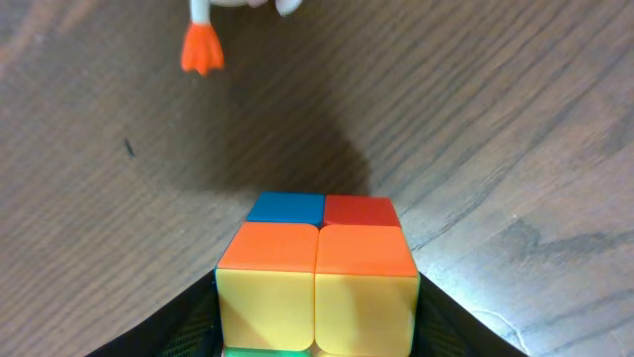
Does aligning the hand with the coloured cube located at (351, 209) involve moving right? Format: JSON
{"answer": true}
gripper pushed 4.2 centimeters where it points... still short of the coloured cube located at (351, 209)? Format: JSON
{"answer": false}
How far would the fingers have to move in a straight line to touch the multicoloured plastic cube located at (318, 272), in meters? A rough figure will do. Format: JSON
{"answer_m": 0.02}
